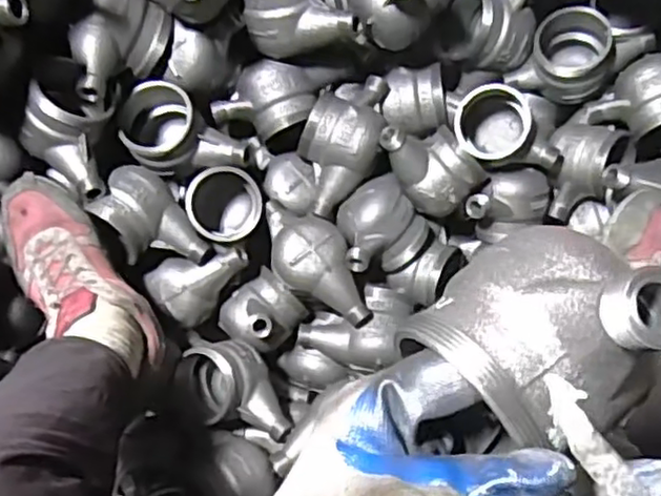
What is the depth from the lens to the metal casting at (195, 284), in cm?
76.2
